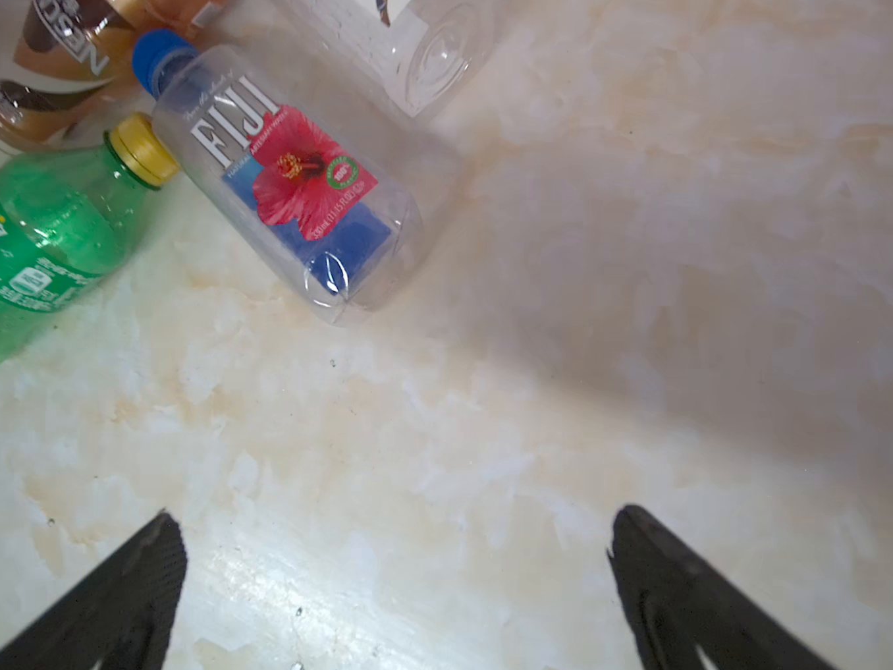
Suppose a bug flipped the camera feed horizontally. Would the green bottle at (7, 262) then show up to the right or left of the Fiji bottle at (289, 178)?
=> right
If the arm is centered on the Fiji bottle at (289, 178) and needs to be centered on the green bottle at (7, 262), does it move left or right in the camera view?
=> left
